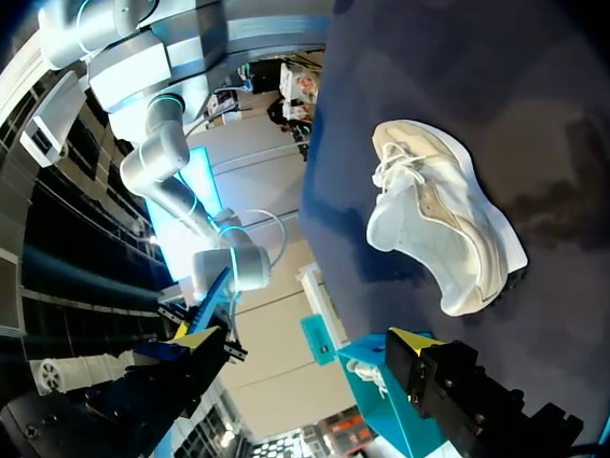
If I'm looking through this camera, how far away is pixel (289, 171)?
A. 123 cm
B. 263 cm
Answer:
B
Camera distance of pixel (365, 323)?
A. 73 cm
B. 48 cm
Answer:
A
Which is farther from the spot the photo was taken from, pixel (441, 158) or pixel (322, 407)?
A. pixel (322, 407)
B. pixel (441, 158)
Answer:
A
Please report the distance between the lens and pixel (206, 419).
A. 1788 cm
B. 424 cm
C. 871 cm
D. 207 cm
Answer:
B
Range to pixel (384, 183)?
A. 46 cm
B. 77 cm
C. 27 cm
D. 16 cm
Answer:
C
